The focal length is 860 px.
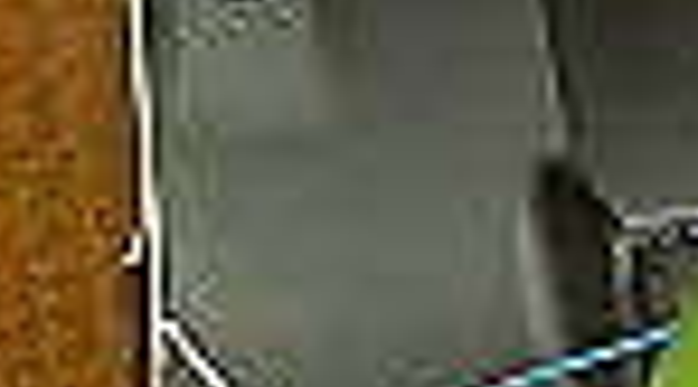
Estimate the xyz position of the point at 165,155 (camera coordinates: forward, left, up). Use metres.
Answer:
(0.452, 0.090, 0.019)

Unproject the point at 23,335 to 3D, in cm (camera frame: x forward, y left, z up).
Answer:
(71.6, 24.7, -11.0)

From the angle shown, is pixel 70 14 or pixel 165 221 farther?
pixel 70 14

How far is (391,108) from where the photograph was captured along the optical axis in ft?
1.55

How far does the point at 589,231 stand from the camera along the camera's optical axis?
0.47m

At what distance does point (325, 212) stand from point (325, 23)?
104 millimetres

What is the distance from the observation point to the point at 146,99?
0.45m

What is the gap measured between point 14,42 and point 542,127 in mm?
457

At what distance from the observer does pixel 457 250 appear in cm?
45.9

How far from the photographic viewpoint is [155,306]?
436 mm

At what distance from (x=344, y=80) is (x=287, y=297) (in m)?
0.12

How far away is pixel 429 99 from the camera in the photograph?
47.5 centimetres

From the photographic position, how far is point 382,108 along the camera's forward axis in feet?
1.55

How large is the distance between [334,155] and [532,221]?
0.11 metres

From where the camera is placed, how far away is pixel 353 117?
0.47 metres

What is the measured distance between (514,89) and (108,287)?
39.6 cm

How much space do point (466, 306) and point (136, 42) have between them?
0.711 feet

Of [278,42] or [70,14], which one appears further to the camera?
[70,14]

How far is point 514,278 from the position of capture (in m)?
0.46

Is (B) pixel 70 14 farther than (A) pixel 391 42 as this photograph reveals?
Yes

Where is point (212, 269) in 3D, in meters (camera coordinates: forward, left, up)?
(0.445, 0.066, -0.038)
